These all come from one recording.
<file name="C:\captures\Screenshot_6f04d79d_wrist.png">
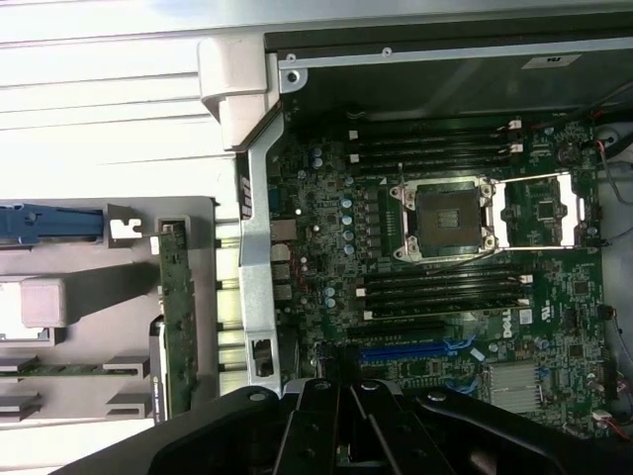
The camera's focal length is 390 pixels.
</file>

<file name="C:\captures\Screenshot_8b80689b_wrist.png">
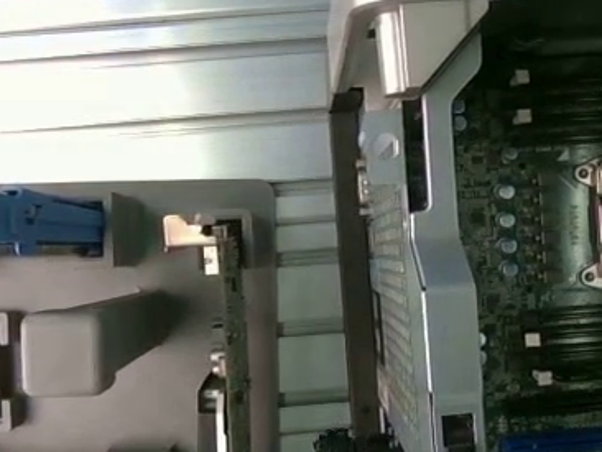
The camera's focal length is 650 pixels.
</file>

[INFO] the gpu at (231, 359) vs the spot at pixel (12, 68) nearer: the gpu at (231, 359)
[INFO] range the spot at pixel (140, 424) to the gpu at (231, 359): 10.6 centimetres
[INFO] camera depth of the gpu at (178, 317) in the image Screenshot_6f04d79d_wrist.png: 31.0 centimetres
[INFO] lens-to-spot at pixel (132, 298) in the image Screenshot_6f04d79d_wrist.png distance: 33.7 centimetres
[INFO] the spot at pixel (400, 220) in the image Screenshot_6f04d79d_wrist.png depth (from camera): 35.0 centimetres
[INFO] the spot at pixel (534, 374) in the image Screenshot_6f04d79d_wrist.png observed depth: 35.5 centimetres
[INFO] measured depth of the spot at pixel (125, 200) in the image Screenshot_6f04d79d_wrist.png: 36.2 centimetres
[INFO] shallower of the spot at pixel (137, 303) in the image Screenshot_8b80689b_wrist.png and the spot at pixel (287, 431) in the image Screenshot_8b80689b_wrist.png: the spot at pixel (137, 303) in the image Screenshot_8b80689b_wrist.png
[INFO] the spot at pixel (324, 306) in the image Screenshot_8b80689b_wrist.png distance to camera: 36.5 centimetres
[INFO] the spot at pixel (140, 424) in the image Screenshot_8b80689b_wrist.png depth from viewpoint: 35.7 centimetres
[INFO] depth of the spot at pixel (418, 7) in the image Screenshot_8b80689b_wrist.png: 20.3 centimetres
